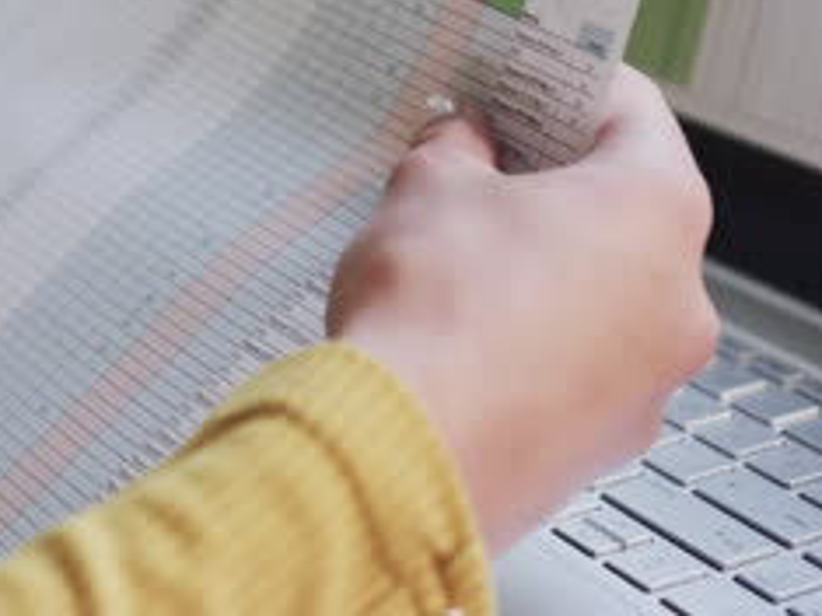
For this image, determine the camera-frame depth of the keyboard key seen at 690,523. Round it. 62 cm
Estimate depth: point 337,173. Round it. 64 cm
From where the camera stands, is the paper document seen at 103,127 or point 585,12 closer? Point 585,12
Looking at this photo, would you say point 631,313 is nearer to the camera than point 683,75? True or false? True
